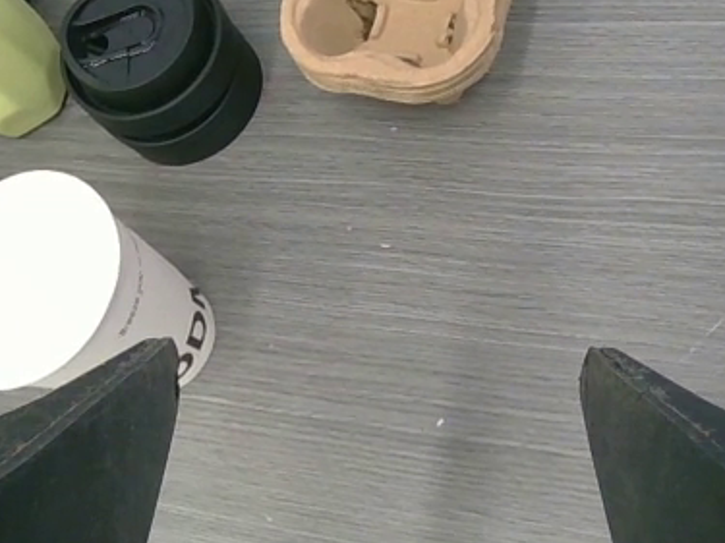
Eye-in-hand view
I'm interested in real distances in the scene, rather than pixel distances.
How far are the point at <109, 76> and the point at <640, 122> from each other? No need to be exact. Don't use digits.
Ten inches

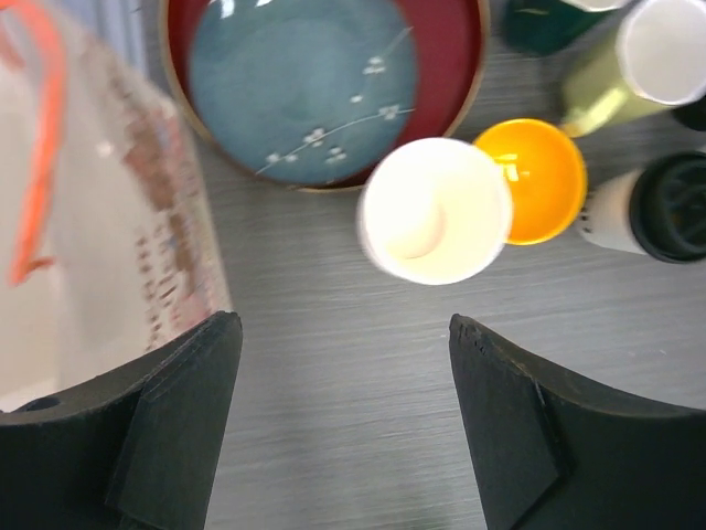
How far are the point at <598, 489> and the point at <157, 145> from each other? No need to be exact. Don't use digits.
Thirteen inches

